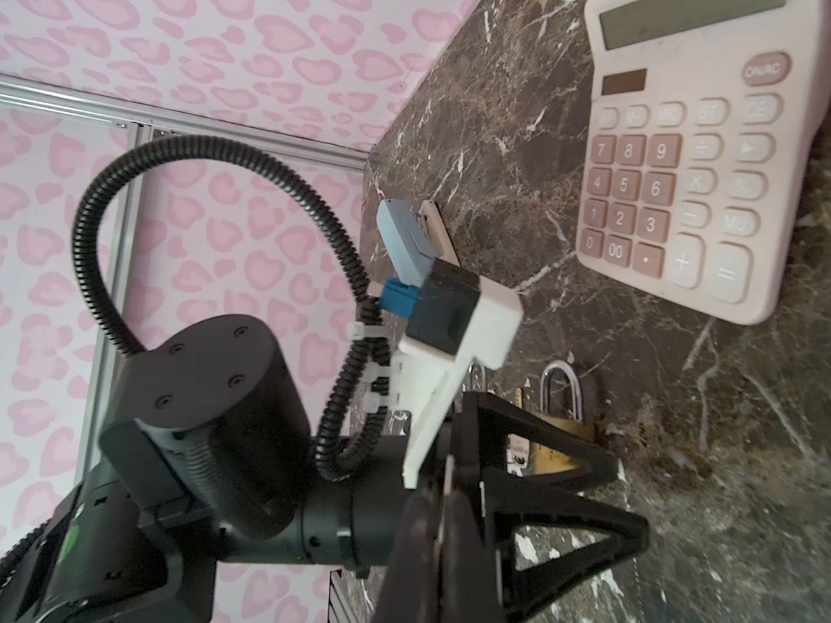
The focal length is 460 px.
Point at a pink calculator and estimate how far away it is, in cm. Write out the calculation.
Pixel: (697, 132)
Edges: (590, 110), (824, 119)
Apparent size = √((824 − 590)² + (119 − 110)²) = 234 px
True size ≈ 11.5 cm
Depth = focal length × true size / apparent size = 460 × 11.5 / 234 = 22.6 cm
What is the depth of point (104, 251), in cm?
76.7
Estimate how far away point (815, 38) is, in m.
0.162
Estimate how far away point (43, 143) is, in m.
0.756
